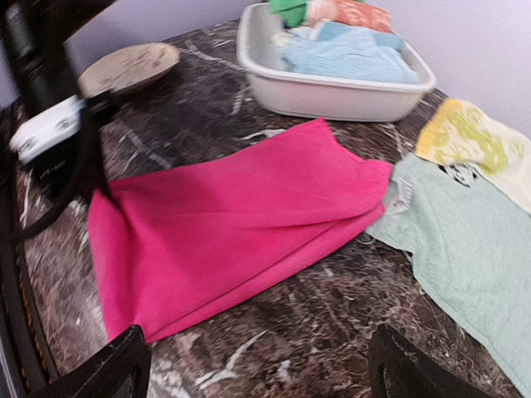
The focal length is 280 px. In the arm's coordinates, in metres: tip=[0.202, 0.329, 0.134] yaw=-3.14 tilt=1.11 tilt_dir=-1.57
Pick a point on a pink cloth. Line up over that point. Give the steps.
Pink cloth: at (205, 235)
Spot straight below the gripper: (260, 368)
Error right in the picture: about -0.049 m
Error up in the picture: about 0.110 m
Picture right, in the arm's axes = (cos(yaw), sin(yaw)) = (cos(-3.14), sin(-3.14)) = (-1.000, -0.002)
Picture up, in the arm's axes = (-sin(yaw), cos(yaw)) = (0.002, -1.000)
Move = error right * picture right + error up * picture up = -0.049 * (-1.000, -0.002) + 0.110 * (0.002, -1.000) = (0.049, -0.110) m
New position = tip + move = (0.202, 0.329) + (0.049, -0.110) = (0.251, 0.219) m
Length of the move = sqrt(0.049^2 + (-0.110)^2) = 0.120 m
Lined up to begin with (within 0.02 m)? 0.120 >= 0.02, so no
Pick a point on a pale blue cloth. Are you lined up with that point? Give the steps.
Pale blue cloth: at (467, 235)
Spot straight below the gripper: (260, 368)
Error right in the picture: about 0.228 m
Error up in the picture: about 0.108 m
Picture right, in the arm's axes = (cos(yaw), sin(yaw)) = (cos(-3.14), sin(-3.14)) = (-1.000, -0.002)
Picture up, in the arm's axes = (-sin(yaw), cos(yaw)) = (0.002, -1.000)
Move = error right * picture right + error up * picture up = 0.228 * (-1.000, -0.002) + 0.108 * (0.002, -1.000) = (-0.228, -0.108) m
New position = tip + move = (0.202, 0.329) + (-0.228, -0.108) = (-0.026, 0.221) m
Length of the move = sqrt((-0.228)^2 + (-0.108)^2) = 0.252 m
Lined up (within 0.02 m)? 0.252 >= 0.02, so no
